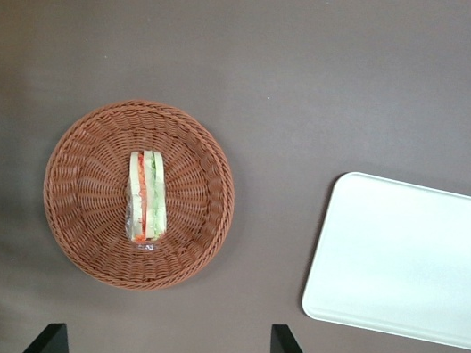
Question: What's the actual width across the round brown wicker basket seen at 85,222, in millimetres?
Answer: ~294 mm

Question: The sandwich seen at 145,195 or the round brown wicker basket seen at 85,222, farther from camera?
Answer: the round brown wicker basket

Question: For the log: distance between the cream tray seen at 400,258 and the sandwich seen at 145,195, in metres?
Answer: ~0.449 m

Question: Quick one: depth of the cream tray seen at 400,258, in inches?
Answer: ~23.4 in

